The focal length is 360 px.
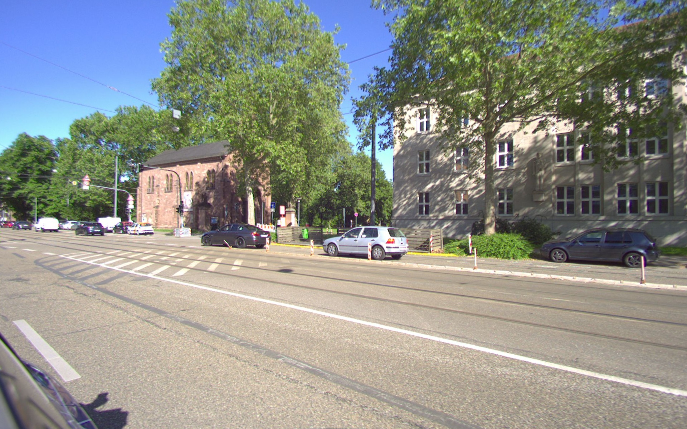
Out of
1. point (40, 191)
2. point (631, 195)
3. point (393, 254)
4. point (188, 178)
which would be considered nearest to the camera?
point (393, 254)

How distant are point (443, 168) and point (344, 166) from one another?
130 feet

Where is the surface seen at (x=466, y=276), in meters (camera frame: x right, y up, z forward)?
(3.98, -1.90, 11.10)

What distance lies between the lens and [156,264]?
44.9ft

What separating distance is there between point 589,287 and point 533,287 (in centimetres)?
146

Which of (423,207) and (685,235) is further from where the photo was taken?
(423,207)

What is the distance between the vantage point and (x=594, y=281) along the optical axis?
10.4m

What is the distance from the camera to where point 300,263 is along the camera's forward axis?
14.6 meters

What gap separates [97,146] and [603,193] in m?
75.0

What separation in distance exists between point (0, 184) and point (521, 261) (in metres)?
93.4

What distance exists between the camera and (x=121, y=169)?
66.5 m

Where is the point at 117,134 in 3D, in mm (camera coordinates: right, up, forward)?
(-39034, 13495, 63077)

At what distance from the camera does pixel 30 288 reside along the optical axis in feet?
28.0

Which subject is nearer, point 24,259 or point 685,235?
point 24,259

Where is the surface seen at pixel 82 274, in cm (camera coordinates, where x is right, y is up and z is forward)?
(-786, -182, 1096)

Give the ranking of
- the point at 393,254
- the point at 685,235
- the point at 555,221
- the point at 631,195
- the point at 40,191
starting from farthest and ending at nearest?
the point at 40,191 > the point at 631,195 > the point at 555,221 > the point at 685,235 > the point at 393,254

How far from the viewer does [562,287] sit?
9074 millimetres

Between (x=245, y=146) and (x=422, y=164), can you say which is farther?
(x=422, y=164)

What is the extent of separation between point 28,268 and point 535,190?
90.5 ft

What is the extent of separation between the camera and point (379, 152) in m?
22.2

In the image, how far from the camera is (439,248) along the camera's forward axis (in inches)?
782

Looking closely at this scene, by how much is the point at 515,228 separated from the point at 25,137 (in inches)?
3750

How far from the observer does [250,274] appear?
1143 centimetres
